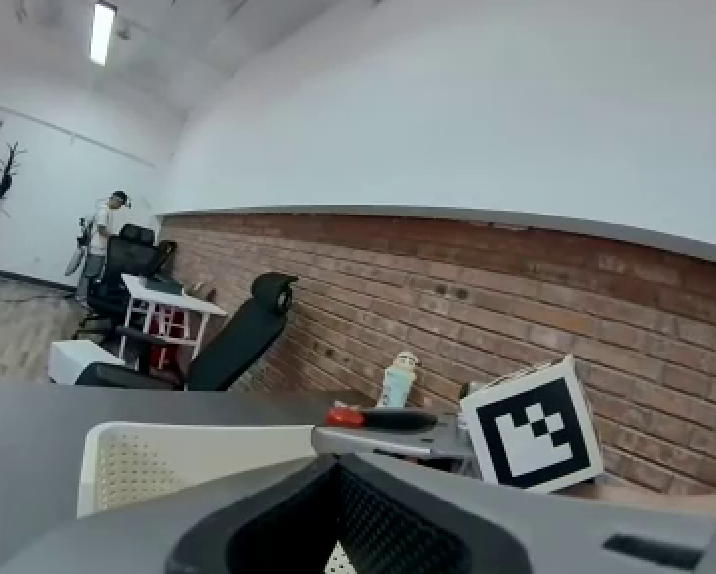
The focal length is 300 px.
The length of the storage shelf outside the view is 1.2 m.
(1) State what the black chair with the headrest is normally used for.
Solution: Sitting at a desk.
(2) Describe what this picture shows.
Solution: A tilted view of a room with a brick and white wall, a grey surface holding a cream container and a black-and-white marker block, and office chairs and a person in the background.
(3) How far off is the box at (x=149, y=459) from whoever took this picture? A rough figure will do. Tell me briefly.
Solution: Around 0.24 meters.
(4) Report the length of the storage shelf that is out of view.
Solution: The storage shelf is 1.2 m long.
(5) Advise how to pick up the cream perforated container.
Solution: Grip it by the rim.
